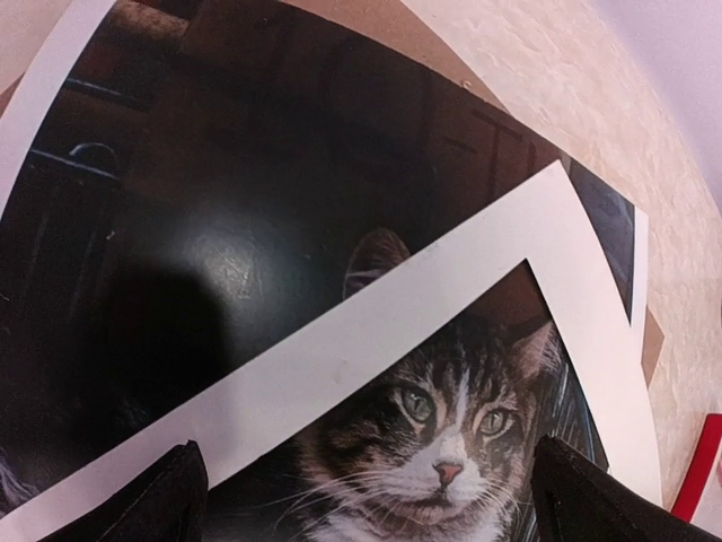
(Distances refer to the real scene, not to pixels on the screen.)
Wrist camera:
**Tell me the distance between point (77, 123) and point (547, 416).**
roughly 20.1 centimeters

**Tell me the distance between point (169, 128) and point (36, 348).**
roughly 7.5 centimeters

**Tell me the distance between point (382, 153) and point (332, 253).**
roughly 4.0 centimeters

